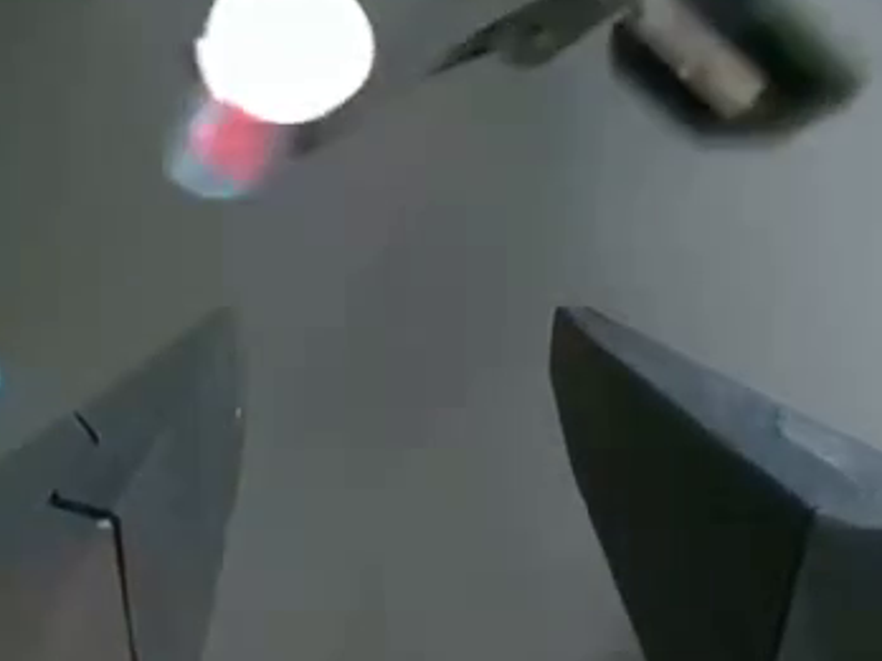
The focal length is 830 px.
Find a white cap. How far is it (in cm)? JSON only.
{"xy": [285, 46], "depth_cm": 13.9}
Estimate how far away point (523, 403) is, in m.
0.402
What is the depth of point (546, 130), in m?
0.473
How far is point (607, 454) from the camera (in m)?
0.089
